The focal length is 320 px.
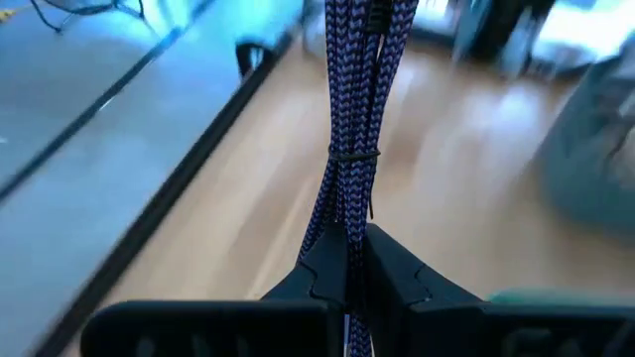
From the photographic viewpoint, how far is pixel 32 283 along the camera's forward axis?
115.5 centimetres

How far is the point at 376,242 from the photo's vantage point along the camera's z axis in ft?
0.29

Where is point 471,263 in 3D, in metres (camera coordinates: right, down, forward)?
(0.184, 0.099, 0.388)

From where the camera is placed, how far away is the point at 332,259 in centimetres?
7.6

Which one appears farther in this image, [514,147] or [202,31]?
[202,31]

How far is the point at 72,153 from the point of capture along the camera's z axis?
1486 millimetres

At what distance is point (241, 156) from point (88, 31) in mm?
2255

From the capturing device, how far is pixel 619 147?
37.5cm

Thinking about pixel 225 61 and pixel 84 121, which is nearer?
pixel 84 121

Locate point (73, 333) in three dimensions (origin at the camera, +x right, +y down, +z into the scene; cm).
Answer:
(-25.7, 15.8, 33.1)

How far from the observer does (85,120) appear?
1.60m

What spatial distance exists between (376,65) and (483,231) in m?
0.39

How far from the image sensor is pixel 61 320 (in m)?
0.33

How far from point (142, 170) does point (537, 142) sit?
1481 mm

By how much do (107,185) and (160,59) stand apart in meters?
0.89

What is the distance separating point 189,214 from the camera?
1.370 feet

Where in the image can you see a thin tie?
(354, 157)

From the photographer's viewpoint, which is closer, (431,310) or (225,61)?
(431,310)
